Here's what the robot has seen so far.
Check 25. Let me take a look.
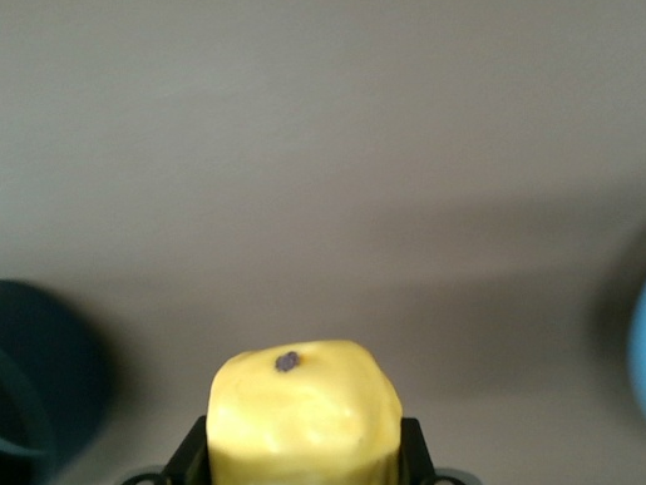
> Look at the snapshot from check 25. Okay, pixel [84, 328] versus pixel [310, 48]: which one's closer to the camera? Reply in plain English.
Should be pixel [310, 48].
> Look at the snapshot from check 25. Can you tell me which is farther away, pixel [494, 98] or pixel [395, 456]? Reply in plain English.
Pixel [494, 98] is further away.
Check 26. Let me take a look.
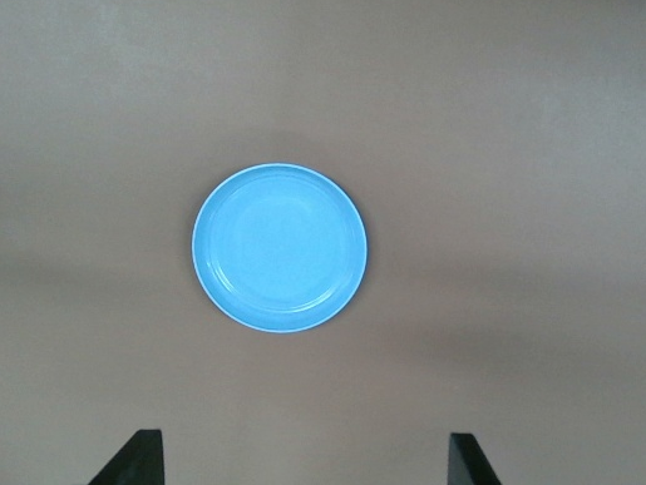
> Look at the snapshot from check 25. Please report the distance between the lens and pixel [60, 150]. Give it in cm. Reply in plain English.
The depth is 34.7cm.
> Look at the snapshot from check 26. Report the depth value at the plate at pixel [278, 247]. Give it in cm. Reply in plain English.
It's roughly 57.1cm from the lens.
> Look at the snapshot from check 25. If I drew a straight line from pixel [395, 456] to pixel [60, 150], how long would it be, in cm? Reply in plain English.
32.0cm
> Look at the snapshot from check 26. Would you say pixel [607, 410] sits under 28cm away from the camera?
No.
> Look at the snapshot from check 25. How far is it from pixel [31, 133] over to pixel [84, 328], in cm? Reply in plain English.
Around 14.4cm.
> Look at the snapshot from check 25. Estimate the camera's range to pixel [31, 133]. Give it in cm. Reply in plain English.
The camera is 34.8cm from pixel [31, 133].
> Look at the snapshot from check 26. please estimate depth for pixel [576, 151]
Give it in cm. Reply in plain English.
That's 55.1cm.
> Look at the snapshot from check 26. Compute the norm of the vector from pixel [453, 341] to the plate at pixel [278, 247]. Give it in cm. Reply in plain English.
I get 24.7cm.
